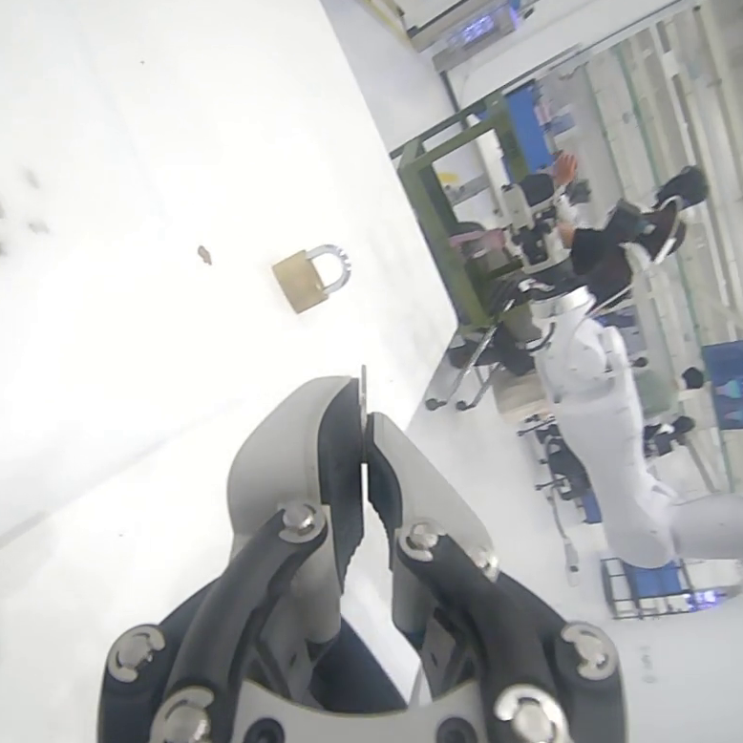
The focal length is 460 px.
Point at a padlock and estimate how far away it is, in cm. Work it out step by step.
Pixel: (311, 277)
Opposite edges: (303, 250), (328, 299)
Size in pixels = sqrt((328 - 303)^2 + (299 - 250)^2) = 55 px
Actual size: about 4.3 cm
Depth = focal length * actual size / size in pixels = 460 * 4.3 / 55 = 36.0 cm
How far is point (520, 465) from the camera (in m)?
3.637
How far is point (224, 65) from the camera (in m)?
0.401
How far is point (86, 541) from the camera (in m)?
0.197
